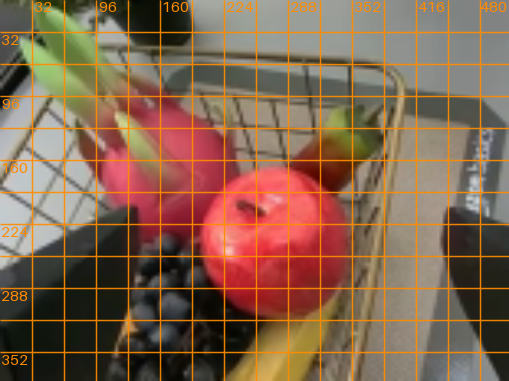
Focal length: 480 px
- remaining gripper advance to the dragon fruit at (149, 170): 15.6 centimeters
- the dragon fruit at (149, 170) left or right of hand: left
